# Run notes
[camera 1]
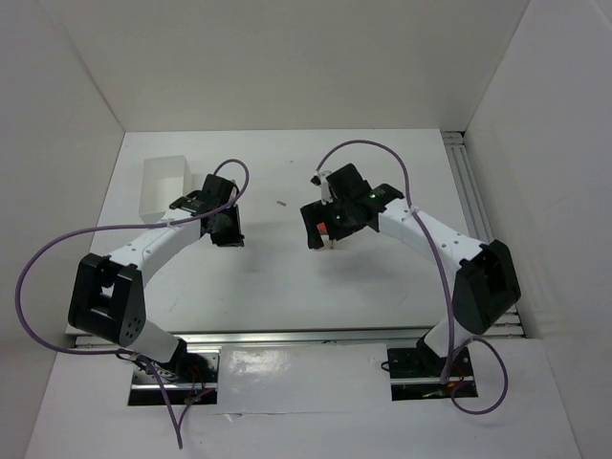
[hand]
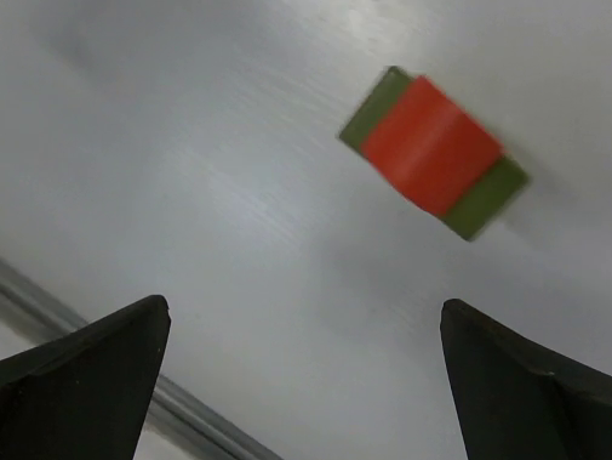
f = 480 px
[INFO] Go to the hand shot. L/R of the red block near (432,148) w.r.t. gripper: right
